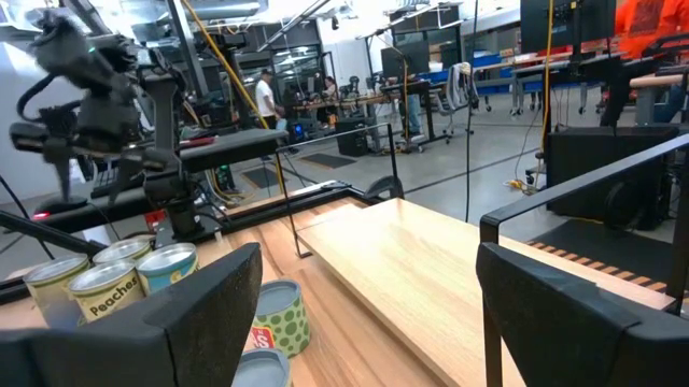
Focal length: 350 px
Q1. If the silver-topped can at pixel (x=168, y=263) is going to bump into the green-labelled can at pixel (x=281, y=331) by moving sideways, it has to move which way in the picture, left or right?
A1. right

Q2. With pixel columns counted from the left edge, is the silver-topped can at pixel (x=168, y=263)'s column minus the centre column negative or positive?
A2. negative

